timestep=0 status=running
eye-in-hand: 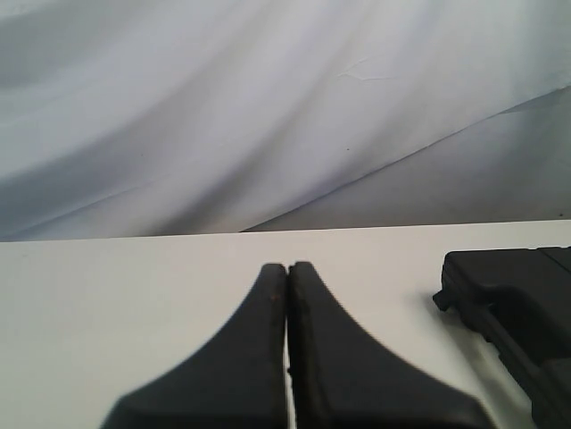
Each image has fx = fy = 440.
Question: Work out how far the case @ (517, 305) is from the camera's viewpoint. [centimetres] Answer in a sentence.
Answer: It's about 43.6 centimeters away.

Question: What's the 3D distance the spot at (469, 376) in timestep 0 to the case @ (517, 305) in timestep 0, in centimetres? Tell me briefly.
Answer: Straight line: 8.6 centimeters.

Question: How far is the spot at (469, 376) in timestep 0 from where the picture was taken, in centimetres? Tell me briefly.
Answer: Close to 41.3 centimeters.

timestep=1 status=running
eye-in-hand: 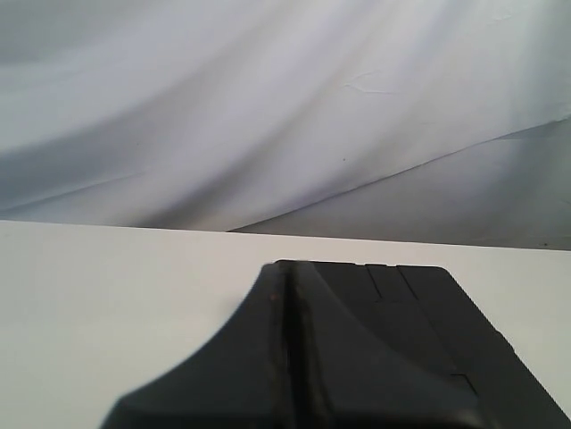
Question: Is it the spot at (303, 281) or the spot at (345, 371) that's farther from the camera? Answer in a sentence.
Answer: The spot at (303, 281) is further.

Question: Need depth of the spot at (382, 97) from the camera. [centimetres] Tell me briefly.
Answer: Maybe 93.6 centimeters.

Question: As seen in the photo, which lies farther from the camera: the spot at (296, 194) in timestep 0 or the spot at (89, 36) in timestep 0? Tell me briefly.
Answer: The spot at (296, 194) in timestep 0, by depth.

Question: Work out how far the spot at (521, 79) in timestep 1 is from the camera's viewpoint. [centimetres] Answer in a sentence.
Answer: Its depth is about 93.6 centimeters.

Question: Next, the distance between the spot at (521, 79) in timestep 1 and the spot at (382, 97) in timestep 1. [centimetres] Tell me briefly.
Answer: Looks like 29.5 centimeters.

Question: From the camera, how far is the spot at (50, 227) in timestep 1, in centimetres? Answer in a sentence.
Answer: That's 69.3 centimeters.

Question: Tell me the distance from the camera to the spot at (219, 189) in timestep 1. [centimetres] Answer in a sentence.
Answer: That's 97.5 centimeters.

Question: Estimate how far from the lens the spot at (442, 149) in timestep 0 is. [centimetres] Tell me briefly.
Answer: About 99.9 centimeters.

